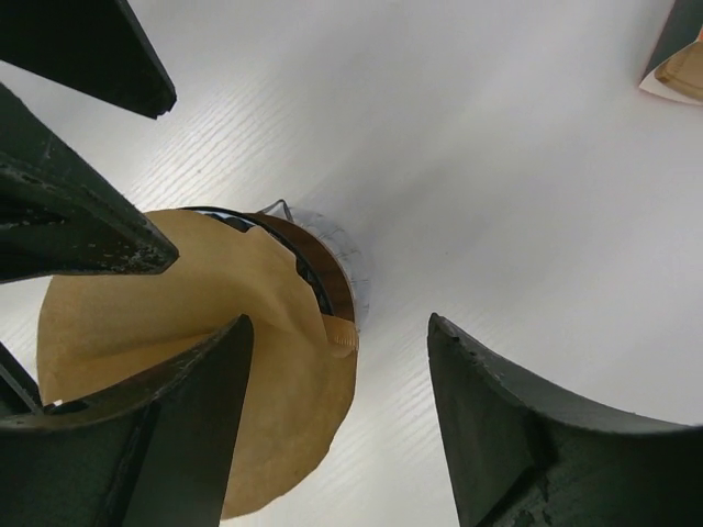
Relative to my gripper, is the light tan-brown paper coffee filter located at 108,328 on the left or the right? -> Left.
